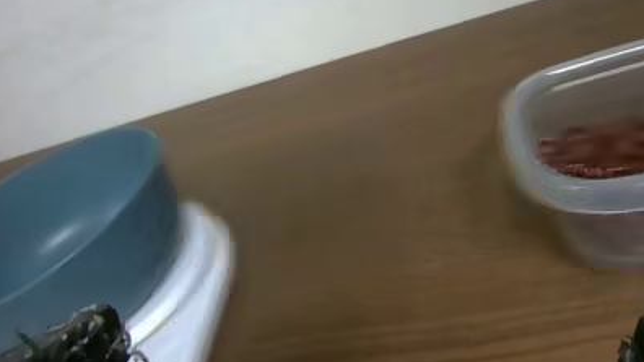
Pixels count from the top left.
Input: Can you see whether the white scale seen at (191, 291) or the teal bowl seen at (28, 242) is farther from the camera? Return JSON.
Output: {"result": "teal bowl"}
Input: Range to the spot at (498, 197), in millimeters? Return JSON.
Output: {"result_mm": 338}
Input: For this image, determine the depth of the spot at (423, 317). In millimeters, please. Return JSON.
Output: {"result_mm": 290}
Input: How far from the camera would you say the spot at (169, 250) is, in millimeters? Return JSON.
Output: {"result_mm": 334}
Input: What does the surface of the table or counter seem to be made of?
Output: It seems to be made of brown wood or a wood-look material.
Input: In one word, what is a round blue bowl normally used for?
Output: Holding
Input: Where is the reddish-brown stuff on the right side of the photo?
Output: The reddish-brown stuff is in a clear container.
